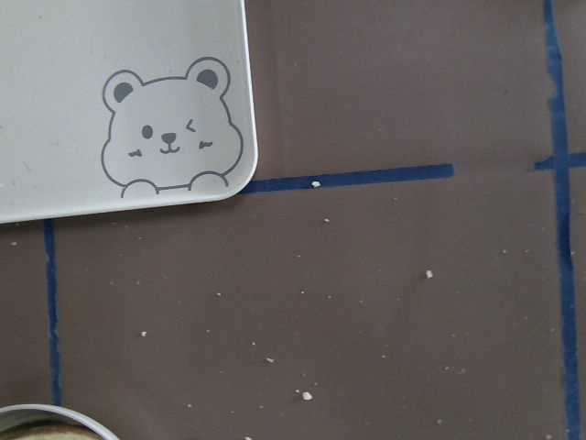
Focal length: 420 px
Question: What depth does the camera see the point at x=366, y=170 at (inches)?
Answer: 12.4 inches

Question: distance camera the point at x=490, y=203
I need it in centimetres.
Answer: 30.4 centimetres

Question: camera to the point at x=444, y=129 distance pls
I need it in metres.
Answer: 0.308 metres

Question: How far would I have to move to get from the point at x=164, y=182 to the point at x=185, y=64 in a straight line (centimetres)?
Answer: 9.4 centimetres

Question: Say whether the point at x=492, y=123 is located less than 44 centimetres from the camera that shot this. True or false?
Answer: true

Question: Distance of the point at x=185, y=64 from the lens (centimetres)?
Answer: 33.3 centimetres

